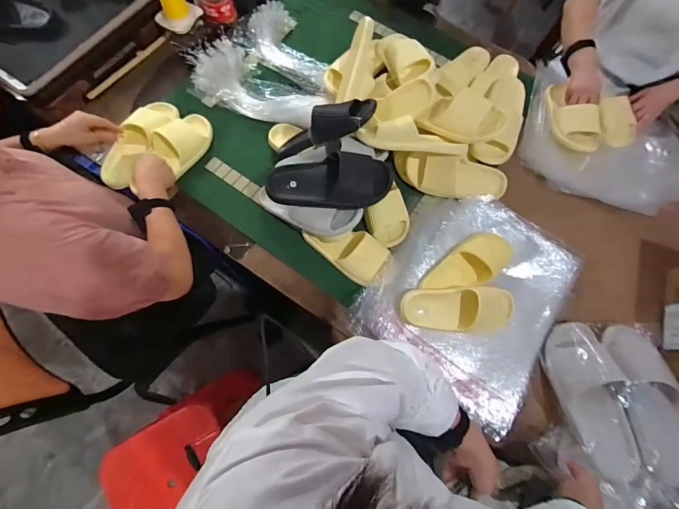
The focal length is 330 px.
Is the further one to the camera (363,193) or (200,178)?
(200,178)

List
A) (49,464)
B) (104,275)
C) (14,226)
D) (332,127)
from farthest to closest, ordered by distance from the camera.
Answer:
(49,464)
(332,127)
(104,275)
(14,226)

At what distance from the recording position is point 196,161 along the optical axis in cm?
83.1

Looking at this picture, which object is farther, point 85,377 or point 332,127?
point 85,377

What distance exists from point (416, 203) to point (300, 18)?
0.65 m

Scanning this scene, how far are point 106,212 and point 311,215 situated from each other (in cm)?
40.5

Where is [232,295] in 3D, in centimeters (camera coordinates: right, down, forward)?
(-34.4, 13.3, 107.6)

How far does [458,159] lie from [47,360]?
1.44 metres

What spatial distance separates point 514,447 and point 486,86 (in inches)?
32.39

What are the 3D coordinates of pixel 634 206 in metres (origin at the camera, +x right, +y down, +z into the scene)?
(0.742, -0.120, 0.840)

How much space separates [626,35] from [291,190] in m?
1.06

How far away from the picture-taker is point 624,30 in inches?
37.27

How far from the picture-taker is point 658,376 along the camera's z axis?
65.0 cm

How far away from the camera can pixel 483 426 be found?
0.70 meters

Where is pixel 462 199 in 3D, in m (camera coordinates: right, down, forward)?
(0.296, -0.132, 0.804)

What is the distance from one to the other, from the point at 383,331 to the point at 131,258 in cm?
50.8

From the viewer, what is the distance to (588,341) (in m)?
0.70

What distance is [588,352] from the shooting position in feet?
2.23

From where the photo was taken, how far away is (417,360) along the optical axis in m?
0.41

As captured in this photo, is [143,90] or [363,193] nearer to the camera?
[363,193]

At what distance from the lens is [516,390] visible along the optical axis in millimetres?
706

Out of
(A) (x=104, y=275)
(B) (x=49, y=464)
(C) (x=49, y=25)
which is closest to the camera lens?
(A) (x=104, y=275)

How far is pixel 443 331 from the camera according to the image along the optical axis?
71.5 cm
